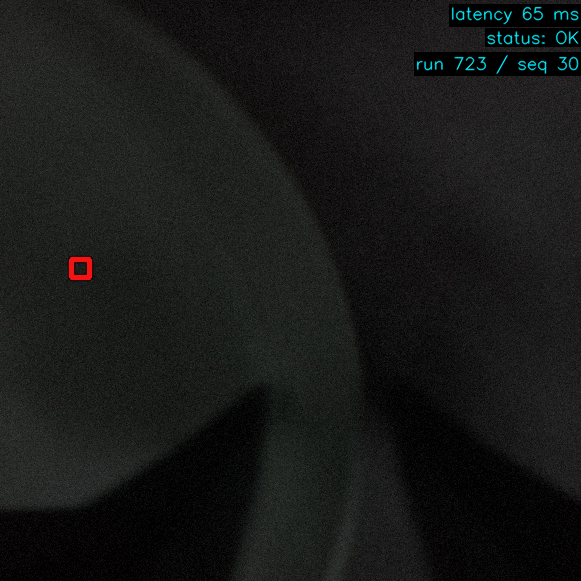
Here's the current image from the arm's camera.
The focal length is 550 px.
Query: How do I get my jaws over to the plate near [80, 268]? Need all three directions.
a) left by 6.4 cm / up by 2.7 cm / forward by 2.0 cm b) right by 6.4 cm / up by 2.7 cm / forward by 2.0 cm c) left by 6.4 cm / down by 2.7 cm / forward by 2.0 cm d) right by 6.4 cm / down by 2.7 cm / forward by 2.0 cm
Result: a)
